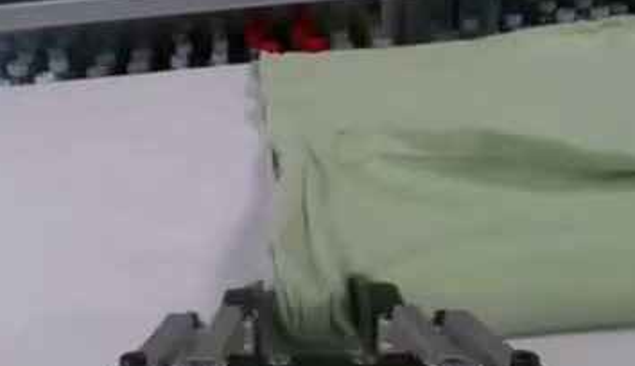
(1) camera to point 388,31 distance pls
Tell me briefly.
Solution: 110.1 centimetres from the camera.
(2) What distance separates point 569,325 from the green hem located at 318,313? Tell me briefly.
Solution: Somewhere around 10.1 centimetres.
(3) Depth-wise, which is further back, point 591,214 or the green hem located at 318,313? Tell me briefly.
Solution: Point 591,214, I'd say.
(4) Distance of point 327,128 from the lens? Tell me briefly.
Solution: Maybe 35.1 centimetres.
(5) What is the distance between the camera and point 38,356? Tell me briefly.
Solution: Roughly 21.9 centimetres from the viewpoint.
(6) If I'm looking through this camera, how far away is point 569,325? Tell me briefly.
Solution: Close to 24.7 centimetres.
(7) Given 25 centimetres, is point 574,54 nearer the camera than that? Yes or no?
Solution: no
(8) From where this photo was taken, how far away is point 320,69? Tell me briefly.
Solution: Around 42.4 centimetres.
